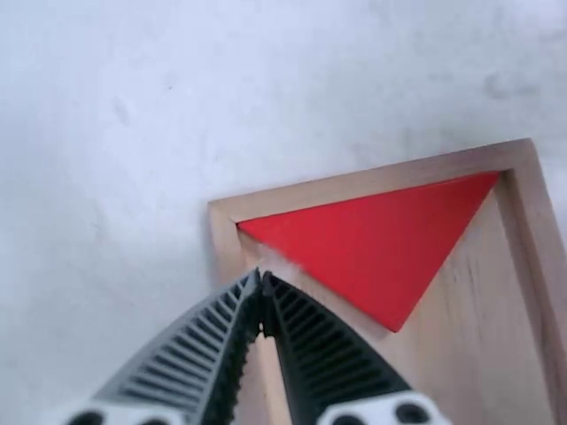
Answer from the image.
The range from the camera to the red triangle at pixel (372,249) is 14.6 centimetres.
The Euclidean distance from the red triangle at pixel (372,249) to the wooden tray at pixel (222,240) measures 5.5 centimetres.
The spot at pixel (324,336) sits 9.8 centimetres from the camera.
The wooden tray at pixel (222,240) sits 15.0 centimetres from the camera.
